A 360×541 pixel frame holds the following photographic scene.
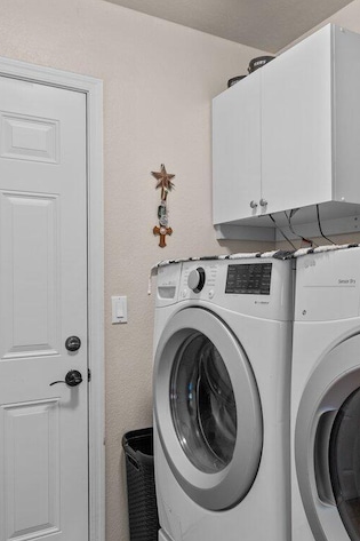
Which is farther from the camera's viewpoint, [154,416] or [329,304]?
[154,416]

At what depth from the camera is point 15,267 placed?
1965 mm

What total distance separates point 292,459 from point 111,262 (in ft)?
4.22

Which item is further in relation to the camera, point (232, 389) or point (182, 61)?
point (182, 61)

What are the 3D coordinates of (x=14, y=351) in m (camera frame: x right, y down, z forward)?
(-0.66, 0.33, 1.96)

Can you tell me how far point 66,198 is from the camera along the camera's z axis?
2.06 meters

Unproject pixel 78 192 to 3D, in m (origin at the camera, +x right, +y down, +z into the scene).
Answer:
(-0.43, -0.32, 2.09)

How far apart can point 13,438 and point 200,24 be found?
2060 millimetres

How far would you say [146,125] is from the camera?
2278mm

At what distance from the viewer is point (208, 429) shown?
5.07 feet

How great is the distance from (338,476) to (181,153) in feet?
5.64

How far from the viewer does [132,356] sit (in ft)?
7.22

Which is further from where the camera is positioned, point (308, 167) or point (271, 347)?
point (308, 167)

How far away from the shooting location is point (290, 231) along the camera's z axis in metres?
2.42

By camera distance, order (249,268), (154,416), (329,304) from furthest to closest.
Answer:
1. (154,416)
2. (249,268)
3. (329,304)

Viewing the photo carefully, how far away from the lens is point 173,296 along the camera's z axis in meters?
1.65

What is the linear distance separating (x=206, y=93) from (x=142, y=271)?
966 mm

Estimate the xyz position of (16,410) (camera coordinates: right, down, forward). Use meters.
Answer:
(-0.66, 0.57, 1.96)

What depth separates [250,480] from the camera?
121 cm

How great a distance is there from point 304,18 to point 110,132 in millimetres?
1062

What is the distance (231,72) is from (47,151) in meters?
1.09

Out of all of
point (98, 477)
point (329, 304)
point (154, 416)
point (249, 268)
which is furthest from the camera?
point (98, 477)

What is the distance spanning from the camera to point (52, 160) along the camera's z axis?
2048 mm
